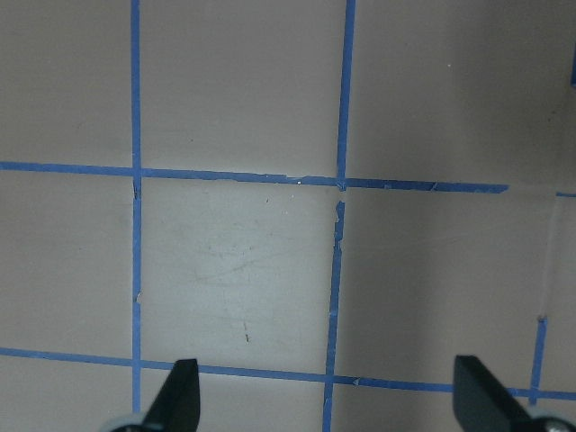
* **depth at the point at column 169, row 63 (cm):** 47
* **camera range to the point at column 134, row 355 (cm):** 52
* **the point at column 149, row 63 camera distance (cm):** 47
